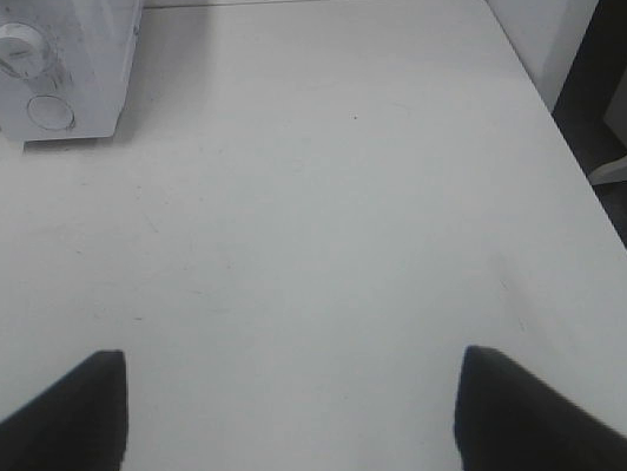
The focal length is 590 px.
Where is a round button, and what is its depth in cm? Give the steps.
Location: (50, 112)
Edge pixels: (27, 113), (72, 113)
Span in pixels = 72 - 27 = 45 px
Actual span ≈ 3.6 cm
Depth = focal length · actual span / span in pixels = 590 · 3.6 / 45 = 47.2 cm
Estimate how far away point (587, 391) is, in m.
0.373
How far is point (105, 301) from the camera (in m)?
0.425
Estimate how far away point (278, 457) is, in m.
0.349
